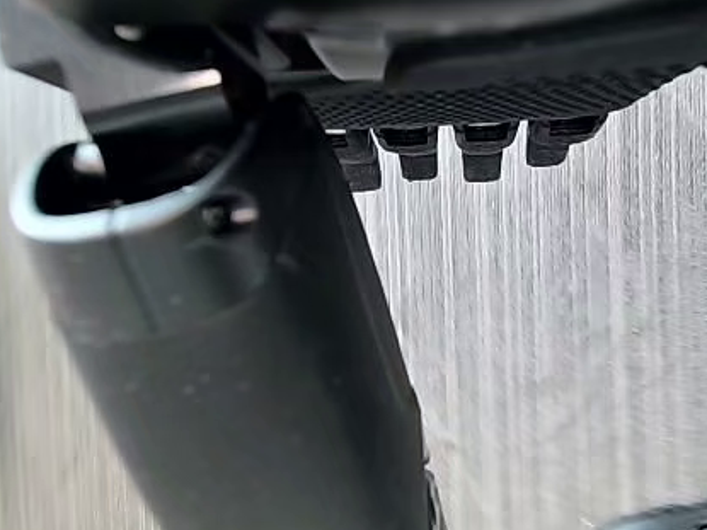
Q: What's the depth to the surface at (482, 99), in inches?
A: Approximately 3.0 inches.
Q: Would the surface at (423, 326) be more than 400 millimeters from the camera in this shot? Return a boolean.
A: True
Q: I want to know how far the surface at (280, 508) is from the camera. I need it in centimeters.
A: 6.3 centimeters, roughly.
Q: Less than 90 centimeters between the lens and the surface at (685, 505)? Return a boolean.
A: True
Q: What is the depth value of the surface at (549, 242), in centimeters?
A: That's 62.0 centimeters.
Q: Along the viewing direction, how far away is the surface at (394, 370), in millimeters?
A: It's 73 millimeters away.
